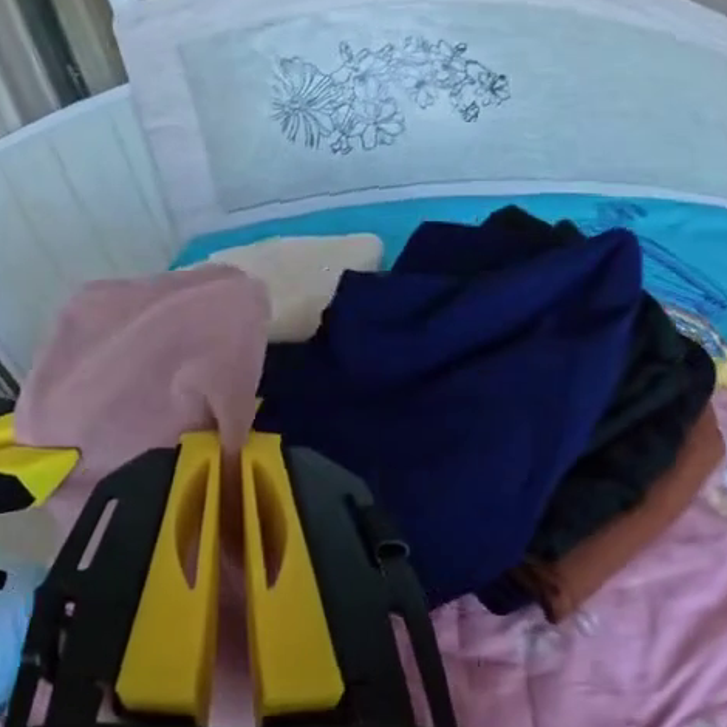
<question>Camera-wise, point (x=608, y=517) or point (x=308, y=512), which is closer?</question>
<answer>point (x=308, y=512)</answer>
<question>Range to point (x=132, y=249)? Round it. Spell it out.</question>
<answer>ninety-nine centimetres</answer>
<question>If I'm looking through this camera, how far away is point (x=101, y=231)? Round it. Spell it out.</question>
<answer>ninety-five centimetres</answer>
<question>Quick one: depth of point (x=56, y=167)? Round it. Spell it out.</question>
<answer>eighty-three centimetres</answer>
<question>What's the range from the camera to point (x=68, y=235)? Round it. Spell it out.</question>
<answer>ninety-four centimetres</answer>
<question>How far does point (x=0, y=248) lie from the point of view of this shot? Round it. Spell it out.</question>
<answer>ninety-two centimetres</answer>
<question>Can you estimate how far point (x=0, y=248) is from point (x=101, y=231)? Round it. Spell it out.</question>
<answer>thirty-four centimetres</answer>
